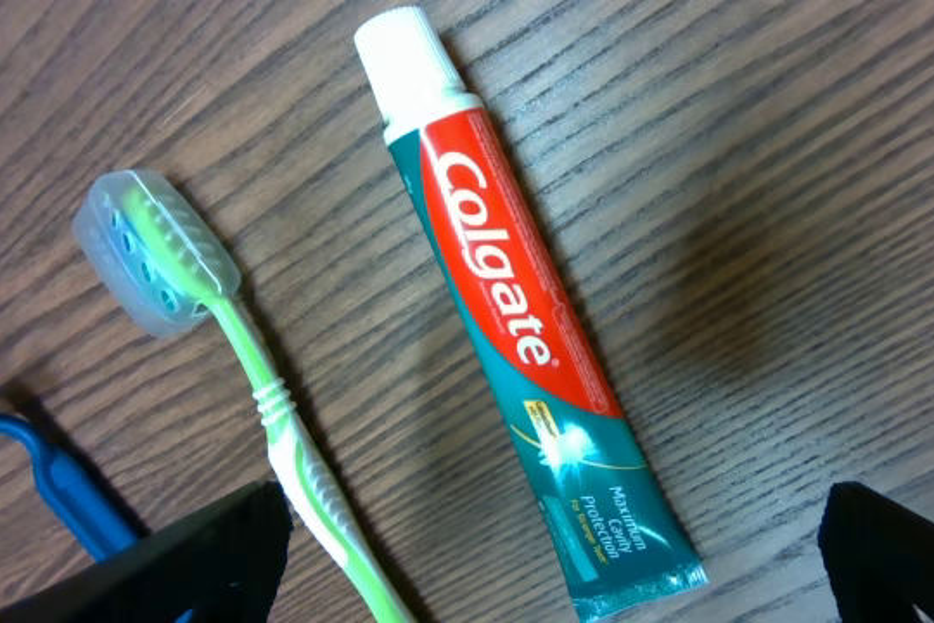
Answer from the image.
<question>If a vertical crop line were drawn between the toothpaste tube at column 630, row 563 and the green toothbrush at column 161, row 260, which side, right or left, should you keep to retain the toothpaste tube at column 630, row 563?</question>
<answer>Right.</answer>
<question>Once the picture is given a quarter turn to the right, is the green toothbrush at column 161, row 260 positioned higher or lower than the toothpaste tube at column 630, row 563?</question>
<answer>Higher.</answer>
